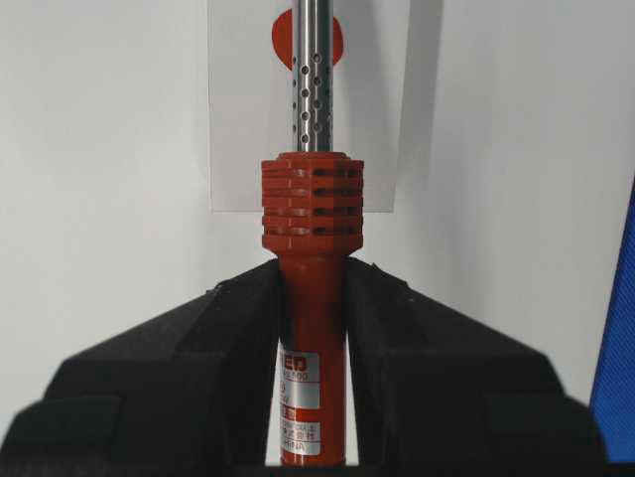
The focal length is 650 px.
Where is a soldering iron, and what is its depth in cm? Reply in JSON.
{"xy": [310, 327], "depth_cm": 15.0}
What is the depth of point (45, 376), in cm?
23.1
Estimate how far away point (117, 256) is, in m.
0.218
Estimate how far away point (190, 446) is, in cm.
6.8
